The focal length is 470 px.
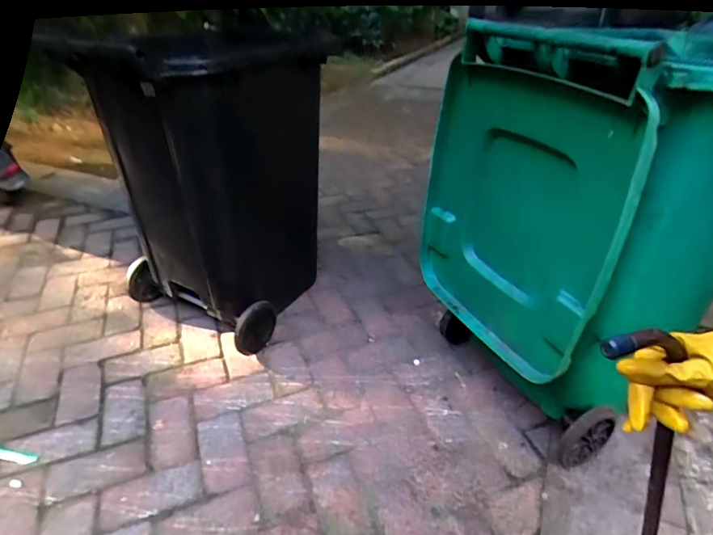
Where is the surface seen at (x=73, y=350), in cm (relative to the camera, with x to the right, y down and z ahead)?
(-91.6, 26.9, 151.4)

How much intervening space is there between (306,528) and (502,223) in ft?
2.739

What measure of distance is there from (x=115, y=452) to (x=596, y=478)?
122.1cm

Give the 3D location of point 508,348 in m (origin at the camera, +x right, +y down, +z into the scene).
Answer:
(0.347, 0.185, 1.063)

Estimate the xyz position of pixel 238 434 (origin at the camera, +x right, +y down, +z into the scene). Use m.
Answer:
(-0.314, 0.446, 1.247)

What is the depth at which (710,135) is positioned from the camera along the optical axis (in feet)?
2.649

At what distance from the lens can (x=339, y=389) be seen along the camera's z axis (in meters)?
1.380

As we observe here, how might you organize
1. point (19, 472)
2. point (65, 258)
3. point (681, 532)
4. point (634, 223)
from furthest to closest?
1. point (65, 258)
2. point (19, 472)
3. point (681, 532)
4. point (634, 223)

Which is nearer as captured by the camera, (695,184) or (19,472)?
(695,184)

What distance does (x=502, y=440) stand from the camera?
124.6 centimetres

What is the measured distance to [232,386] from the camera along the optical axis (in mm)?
1392

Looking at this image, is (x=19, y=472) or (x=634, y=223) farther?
(x=19, y=472)

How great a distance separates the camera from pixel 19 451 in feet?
3.971

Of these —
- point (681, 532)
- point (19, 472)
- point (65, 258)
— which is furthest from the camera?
point (65, 258)

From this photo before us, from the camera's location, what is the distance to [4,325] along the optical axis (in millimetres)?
1644

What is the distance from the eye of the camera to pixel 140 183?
138.0cm

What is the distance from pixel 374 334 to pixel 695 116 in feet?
3.541

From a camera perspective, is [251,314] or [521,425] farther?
[251,314]

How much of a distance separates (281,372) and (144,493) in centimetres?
47.7

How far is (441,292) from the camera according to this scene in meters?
1.259

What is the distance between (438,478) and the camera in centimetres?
114.7

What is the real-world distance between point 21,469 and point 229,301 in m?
0.677

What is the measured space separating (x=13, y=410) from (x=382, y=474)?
104.9 cm
